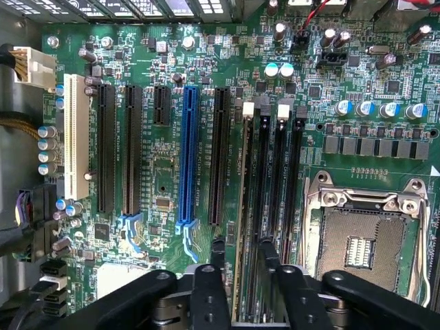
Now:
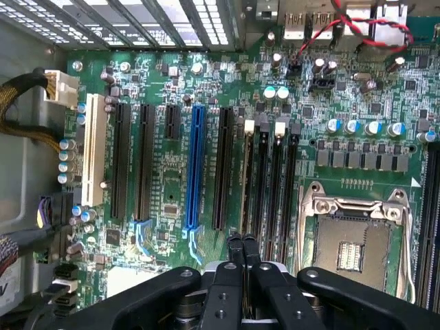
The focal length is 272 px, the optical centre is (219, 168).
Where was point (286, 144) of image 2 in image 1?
[290, 129]
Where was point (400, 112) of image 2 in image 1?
[421, 91]
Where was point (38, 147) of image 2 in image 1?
[13, 135]
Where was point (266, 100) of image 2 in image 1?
[267, 79]
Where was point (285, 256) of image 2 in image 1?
[288, 253]
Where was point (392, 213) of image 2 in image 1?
[408, 206]
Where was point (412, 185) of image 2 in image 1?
[432, 174]
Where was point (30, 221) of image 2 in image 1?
[9, 216]
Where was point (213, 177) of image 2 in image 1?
[208, 166]
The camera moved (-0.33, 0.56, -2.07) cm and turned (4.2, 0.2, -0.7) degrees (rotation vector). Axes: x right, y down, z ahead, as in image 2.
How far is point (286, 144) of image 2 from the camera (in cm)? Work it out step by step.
Same point in image 1: (290, 129)
Lens distortion: small
Corrected for the turn = (290, 129) rotated by (-4.2, -0.2, 0.7) degrees = (289, 150)
Shift in y = 150 - 144 = 6 px, too small to triangulate
Estimated depth ≈ 19.5 cm
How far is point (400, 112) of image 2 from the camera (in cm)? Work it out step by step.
Same point in image 1: (421, 91)
Lens distortion: small
Corrected for the turn = (421, 91) rotated by (-4.2, -0.2, 0.7) degrees = (417, 115)
Shift in x = 417 - 400 = 17 px
Pixels from centre = 417 - 219 = 198 px
Depth = (focal length * move right - pixels from centre * move ahead) / shift = (272 * (-0.33) - 198 * (-2.07)) / 17 = (-89.76 - (-409.86)) / 17 = 320.1 / 17 = 18.8 cm
